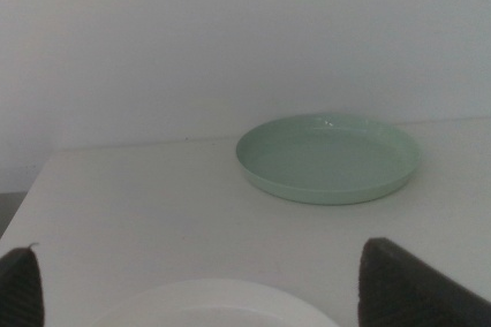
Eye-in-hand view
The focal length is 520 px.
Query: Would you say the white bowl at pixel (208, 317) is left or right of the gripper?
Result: Right.
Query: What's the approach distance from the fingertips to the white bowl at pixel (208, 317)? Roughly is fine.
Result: Approx. 0.20 metres.
